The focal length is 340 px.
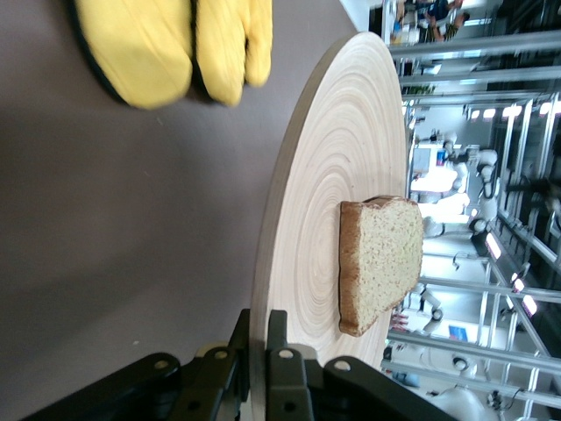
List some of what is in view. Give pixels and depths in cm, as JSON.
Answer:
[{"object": "plate", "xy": [324, 174], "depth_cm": 22.8}, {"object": "bread", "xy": [382, 262], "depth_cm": 29.9}]

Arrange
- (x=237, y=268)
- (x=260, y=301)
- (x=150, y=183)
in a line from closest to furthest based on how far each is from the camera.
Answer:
(x=260, y=301), (x=150, y=183), (x=237, y=268)

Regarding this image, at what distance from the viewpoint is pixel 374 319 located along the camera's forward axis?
299mm

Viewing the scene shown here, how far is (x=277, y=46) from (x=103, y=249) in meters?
0.358

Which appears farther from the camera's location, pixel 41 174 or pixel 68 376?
pixel 68 376

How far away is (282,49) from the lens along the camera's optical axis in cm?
46.9

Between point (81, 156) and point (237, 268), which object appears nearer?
point (81, 156)

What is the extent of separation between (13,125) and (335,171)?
0.184m

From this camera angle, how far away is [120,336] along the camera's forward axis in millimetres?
230

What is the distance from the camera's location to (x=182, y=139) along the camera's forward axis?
0.278 metres

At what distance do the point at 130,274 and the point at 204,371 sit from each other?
5.98 inches

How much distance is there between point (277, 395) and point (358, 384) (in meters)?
0.026

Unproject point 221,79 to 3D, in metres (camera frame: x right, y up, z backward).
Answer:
(-0.052, 0.113, -0.283)

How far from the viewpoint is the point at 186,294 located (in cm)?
29.6

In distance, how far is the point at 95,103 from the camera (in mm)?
199

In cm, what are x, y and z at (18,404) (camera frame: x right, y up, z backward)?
(-13.3, -9.6, -17.1)

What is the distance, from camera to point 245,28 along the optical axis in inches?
12.76

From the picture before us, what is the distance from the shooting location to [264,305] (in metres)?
0.132
